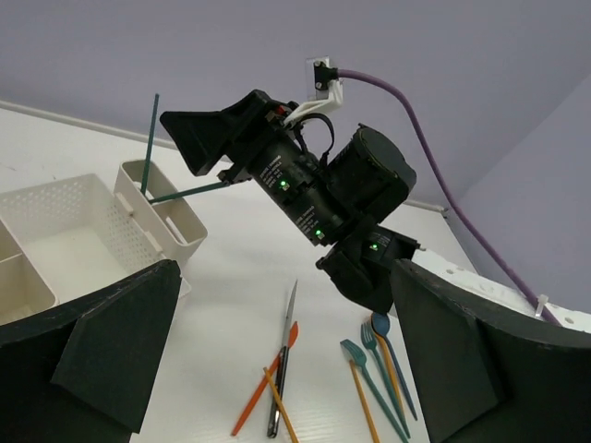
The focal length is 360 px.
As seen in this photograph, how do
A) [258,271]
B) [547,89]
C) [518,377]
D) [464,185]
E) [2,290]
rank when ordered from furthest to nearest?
[464,185] → [547,89] → [258,271] → [2,290] → [518,377]

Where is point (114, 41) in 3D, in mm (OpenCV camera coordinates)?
(-286, -289, 555)

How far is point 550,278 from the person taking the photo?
0.812m

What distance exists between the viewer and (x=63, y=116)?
24.33 inches

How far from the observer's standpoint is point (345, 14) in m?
0.590

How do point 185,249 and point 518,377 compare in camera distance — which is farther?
point 185,249

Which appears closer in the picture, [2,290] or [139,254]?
[2,290]

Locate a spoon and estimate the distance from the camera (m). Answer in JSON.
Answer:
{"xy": [379, 324], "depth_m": 0.610}

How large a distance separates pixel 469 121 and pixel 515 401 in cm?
88.6

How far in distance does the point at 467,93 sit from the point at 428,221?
334mm

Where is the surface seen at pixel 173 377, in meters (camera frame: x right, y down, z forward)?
(-0.148, 0.179, 0.423)

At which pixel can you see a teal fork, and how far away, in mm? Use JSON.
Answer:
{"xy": [353, 353], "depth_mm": 549}

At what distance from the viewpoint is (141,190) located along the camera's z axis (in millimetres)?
421

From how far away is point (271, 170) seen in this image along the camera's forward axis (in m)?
0.344

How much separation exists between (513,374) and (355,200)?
0.863ft

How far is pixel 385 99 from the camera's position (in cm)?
73.6

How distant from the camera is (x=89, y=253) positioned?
470 mm

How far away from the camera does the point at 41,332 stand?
74mm

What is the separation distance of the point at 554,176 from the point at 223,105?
76.4 centimetres
